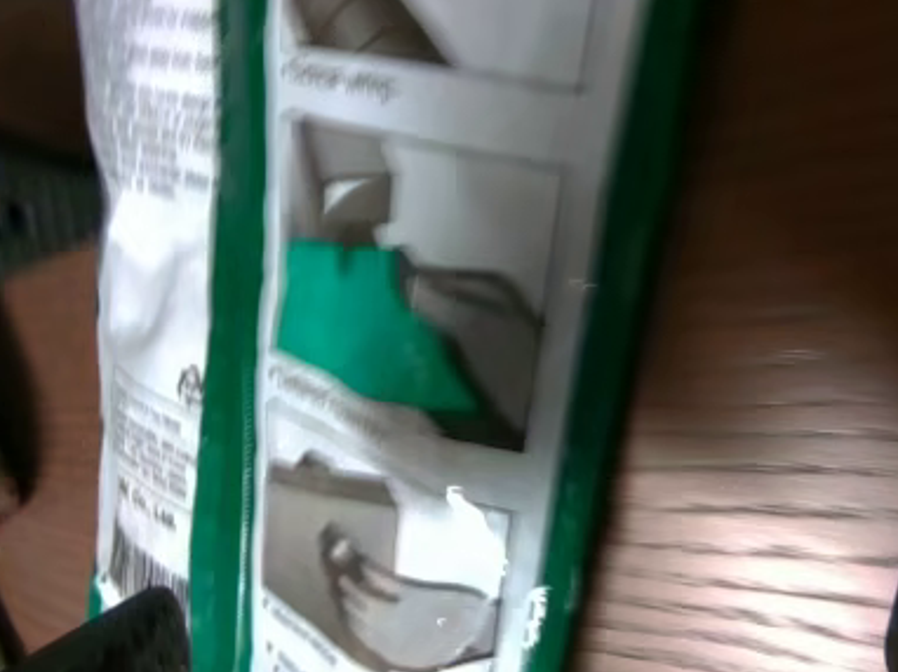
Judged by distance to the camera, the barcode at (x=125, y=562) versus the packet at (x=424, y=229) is farther.
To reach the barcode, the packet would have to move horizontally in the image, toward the left.
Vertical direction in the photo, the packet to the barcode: down.
